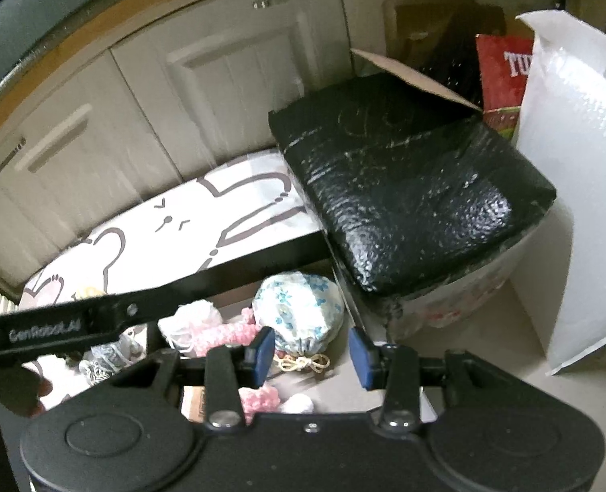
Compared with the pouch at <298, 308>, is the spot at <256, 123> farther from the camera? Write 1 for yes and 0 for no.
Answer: 1
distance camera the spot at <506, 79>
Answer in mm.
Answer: Roughly 287 mm.
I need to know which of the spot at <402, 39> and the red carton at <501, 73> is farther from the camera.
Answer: The farther one is the spot at <402, 39>.
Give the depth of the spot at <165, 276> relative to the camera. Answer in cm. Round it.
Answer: Close to 39 cm.
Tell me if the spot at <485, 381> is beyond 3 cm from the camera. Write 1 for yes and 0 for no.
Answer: 1
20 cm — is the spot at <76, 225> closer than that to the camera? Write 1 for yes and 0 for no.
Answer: 0
